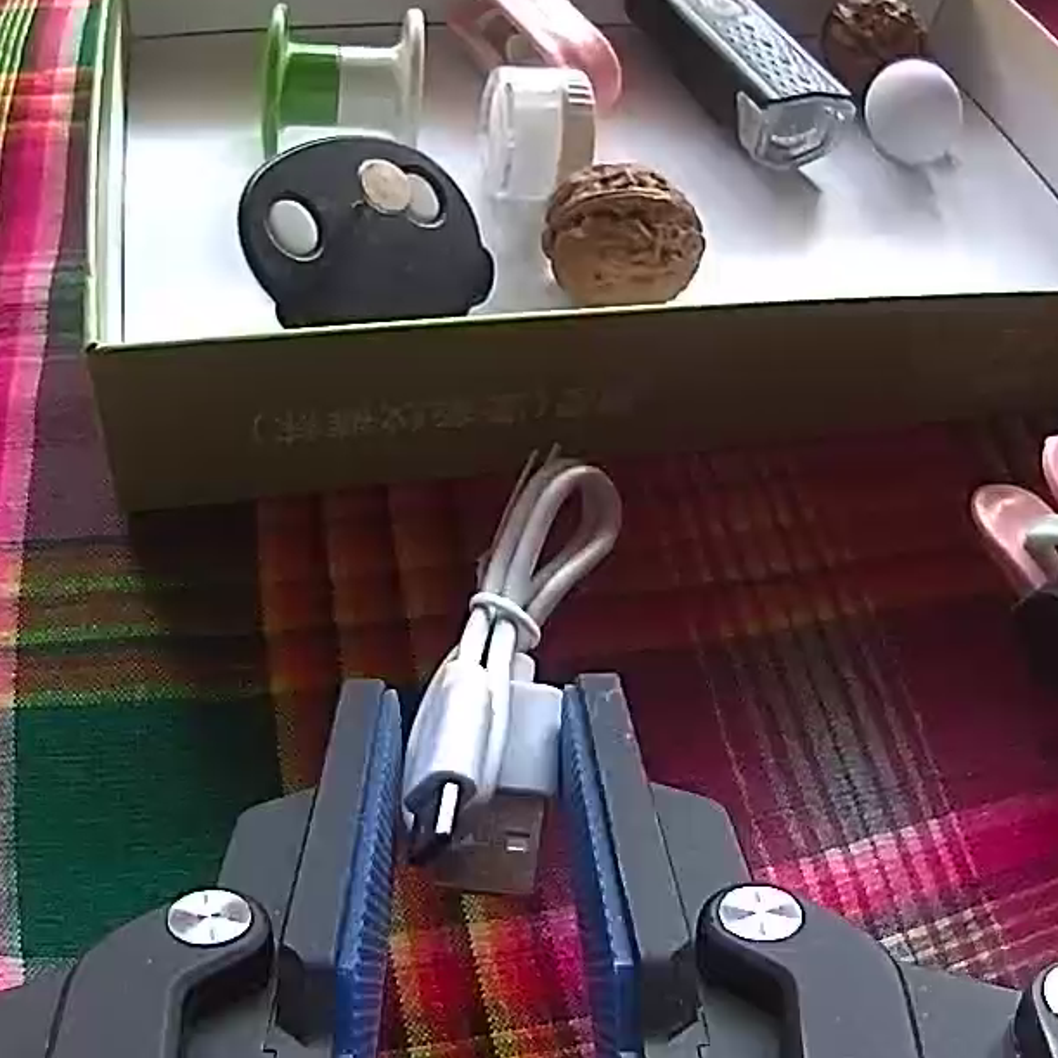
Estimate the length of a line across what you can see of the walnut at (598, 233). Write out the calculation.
True size ≈ 3.0 cm
Edges: (542, 233), (703, 233)
Apparent size = 703 - 542 = 161 px
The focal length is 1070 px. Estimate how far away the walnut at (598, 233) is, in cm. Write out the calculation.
Depth = focal length × true size / apparent size = 1070 × 3.0 / 161 = 19.9 cm
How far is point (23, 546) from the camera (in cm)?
15.3
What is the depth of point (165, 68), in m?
0.236
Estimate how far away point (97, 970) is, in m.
0.070
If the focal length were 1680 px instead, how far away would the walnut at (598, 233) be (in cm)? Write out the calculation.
Depth = focal length × true size / apparent size = 1680 × 3.0 / 161 = 31.3 cm
